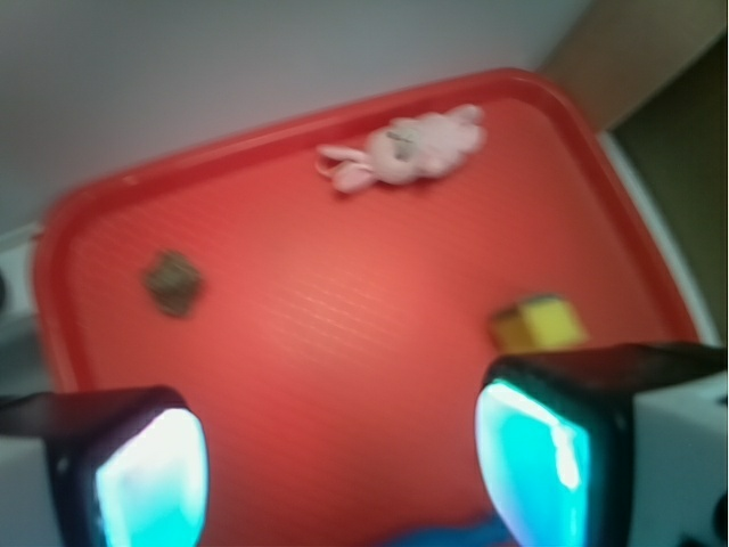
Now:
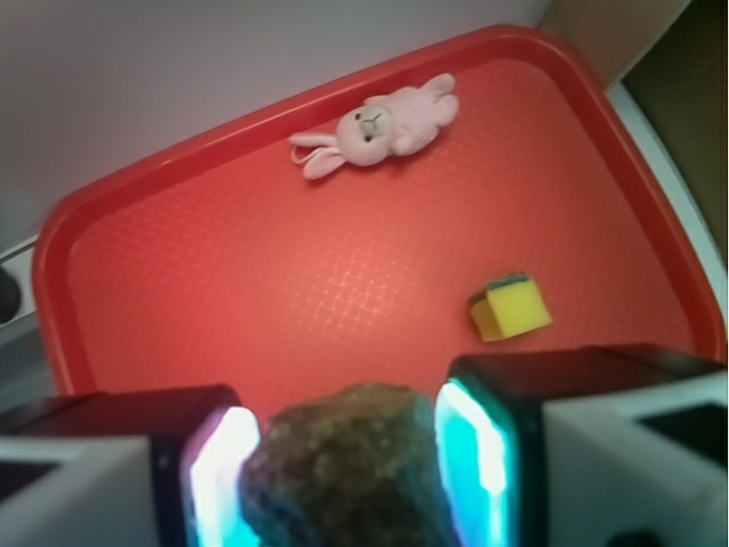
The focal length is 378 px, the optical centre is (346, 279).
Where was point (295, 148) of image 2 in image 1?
[321, 160]
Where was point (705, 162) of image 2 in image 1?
[682, 201]
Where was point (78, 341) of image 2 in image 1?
[77, 346]
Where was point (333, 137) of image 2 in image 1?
[362, 152]
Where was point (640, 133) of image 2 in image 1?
[625, 174]
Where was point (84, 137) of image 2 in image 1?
[113, 125]
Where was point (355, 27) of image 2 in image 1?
[393, 53]
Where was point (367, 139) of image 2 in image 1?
[398, 158]
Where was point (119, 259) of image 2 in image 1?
[130, 259]
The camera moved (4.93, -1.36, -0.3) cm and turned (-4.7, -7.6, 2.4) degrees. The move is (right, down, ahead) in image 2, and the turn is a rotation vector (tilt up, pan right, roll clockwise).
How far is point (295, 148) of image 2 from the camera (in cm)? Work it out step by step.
In image 1: (321, 160)
Lens distortion: small
Without the rotation = (321, 160) rotated by (4.7, 7.6, -2.4) degrees = (365, 125)
Disparity in x = 365 - 295 = 70 px
Pixels from centre = 365 - 346 = 19 px
Depth = (focal length * move right - pixels from centre * move ahead) / disparity = (378 * 4.93 - 19 * (-0.3)) / 70 = (1863.54 - (-5.7)) / 70 = 1869.24 / 70 = 26.7 cm
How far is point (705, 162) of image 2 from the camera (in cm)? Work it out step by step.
In image 1: (682, 201)
Lens distortion: too large to triangulate
Depth by eye ~ 24.8 cm
